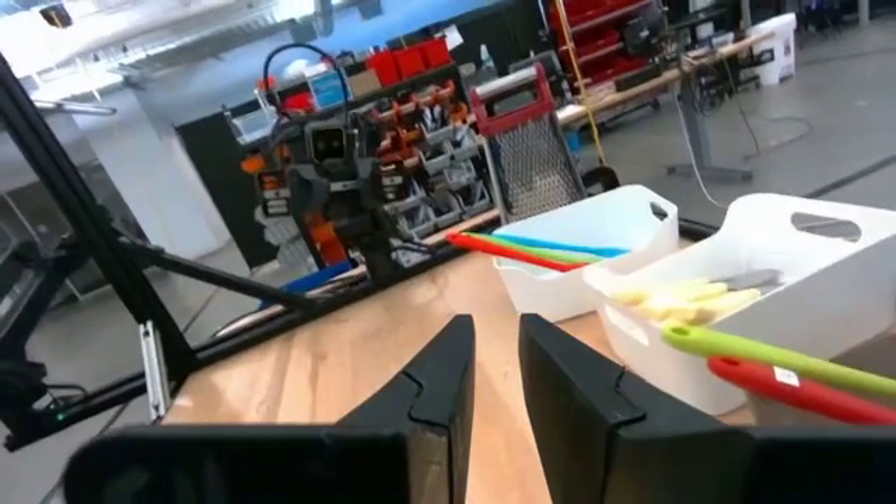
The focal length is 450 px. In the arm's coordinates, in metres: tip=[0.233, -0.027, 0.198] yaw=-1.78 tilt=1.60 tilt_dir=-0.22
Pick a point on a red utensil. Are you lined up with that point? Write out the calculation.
Red utensil: at (773, 382)
Spot straight below the gripper: below the picture
Error right in the picture ≈ 0.107 m
Error up in the picture ≈ 0.087 m
Picture right, in the arm's axes = (cos(yaw), sin(yaw)) = (cos(-1.78), sin(-1.78)) = (-0.208, -0.978)
Picture up, in the arm's axes = (-sin(yaw), cos(yaw)) = (0.978, -0.208)
Move = error right × picture right + error up × picture up = 0.107 × (-0.208, -0.978) + 0.087 × (0.978, -0.208) = (0.063, -0.123) m
New position = tip + move = (0.233, -0.027) + (0.063, -0.123) = (0.296, -0.150) m
Length of the move = √(0.063² + (-0.123)²) = 0.138 m
Lined up (within 0.02 m)? 0.138 ≥ 0.02, so no
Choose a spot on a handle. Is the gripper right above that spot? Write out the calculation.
Handle: at (702, 342)
Spot straight below the gripper: below the picture
Error right in the picture ≈ 0.088 m
Error up in the picture ≈ 0.113 m
Picture right, in the arm's axes = (cos(yaw), sin(yaw)) = (cos(-1.78), sin(-1.78)) = (-0.208, -0.978)
Picture up, in the arm's axes = (-sin(yaw), cos(yaw)) = (0.978, -0.208)
Move = error right × picture right + error up × picture up = 0.088 × (-0.208, -0.978) + 0.113 × (0.978, -0.208) = (0.092, -0.110) m
New position = tip + move = (0.233, -0.027) + (0.092, -0.110) = (0.325, -0.137) m
Length of the move = √(0.092² + (-0.110)²) = 0.143 m
Lined up (within 0.02 m)? 0.143 ≥ 0.02, so no
